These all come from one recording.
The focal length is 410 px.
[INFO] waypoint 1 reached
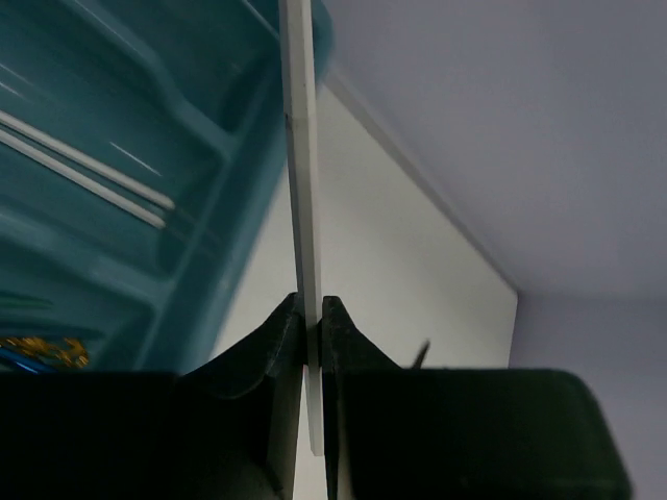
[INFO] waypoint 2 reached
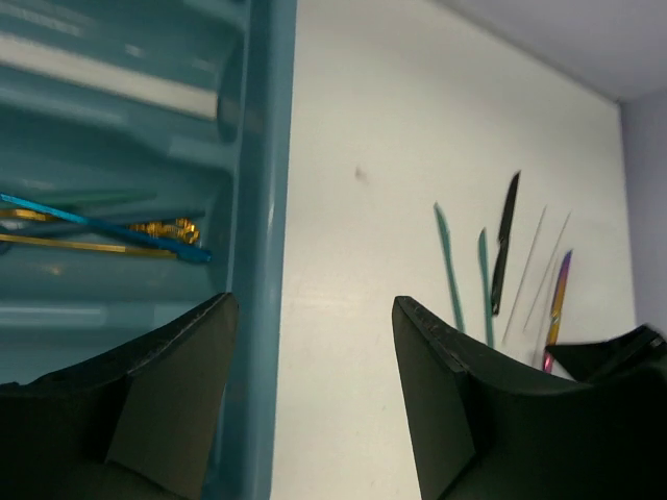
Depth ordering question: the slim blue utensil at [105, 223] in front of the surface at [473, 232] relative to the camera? yes
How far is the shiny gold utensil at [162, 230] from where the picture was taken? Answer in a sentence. The depth is 31.6 centimeters.
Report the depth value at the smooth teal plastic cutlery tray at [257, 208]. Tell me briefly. Maybe 28.0 centimeters.
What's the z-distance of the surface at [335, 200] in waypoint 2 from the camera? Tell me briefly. Around 41.6 centimeters.
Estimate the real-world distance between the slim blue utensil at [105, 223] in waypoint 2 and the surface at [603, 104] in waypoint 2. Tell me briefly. ~85.8 centimeters
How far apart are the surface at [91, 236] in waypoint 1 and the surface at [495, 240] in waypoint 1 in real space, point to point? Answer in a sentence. That's roughly 63.3 centimeters.
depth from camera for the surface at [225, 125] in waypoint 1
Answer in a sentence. It's roughly 31.8 centimeters from the lens.
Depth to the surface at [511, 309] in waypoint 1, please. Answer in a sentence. It's 87.0 centimeters away.
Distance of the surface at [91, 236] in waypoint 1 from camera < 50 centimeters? yes
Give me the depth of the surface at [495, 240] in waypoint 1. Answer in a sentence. It's roughly 71.5 centimeters from the lens.
